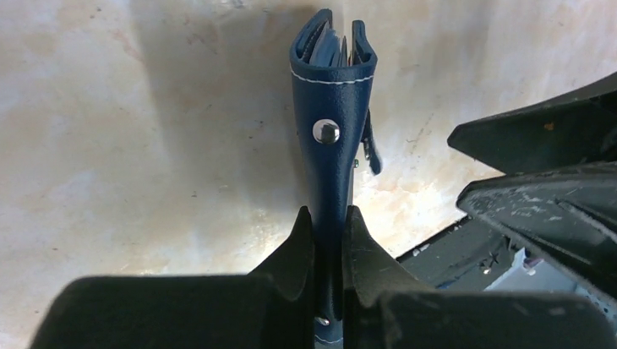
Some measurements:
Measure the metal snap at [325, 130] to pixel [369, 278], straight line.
3.6 centimeters

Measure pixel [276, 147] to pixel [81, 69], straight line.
7.7 centimeters

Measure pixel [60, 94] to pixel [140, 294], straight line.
10.3 centimeters

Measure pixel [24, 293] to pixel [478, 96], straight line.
25.1 centimeters

